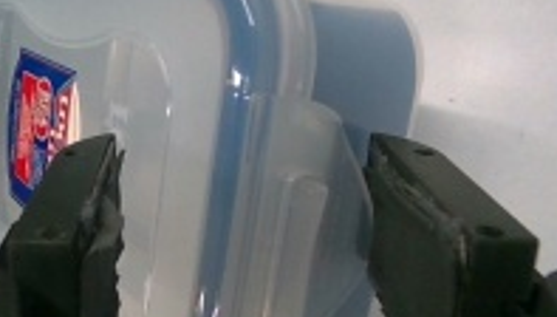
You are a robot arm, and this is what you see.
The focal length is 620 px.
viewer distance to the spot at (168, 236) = 8.9 centimetres
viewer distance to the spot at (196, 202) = 8.4 centimetres
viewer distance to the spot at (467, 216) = 7.5 centimetres
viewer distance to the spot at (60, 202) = 7.1 centimetres
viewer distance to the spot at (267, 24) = 7.6 centimetres
